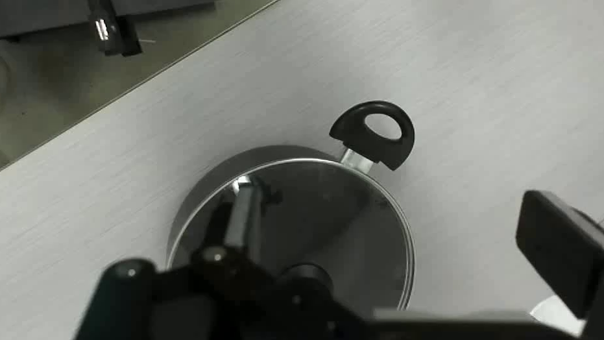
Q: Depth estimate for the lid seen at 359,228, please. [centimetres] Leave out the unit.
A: 46.7
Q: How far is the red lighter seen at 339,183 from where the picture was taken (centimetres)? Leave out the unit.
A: Not in view
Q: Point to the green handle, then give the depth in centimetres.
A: Not in this picture
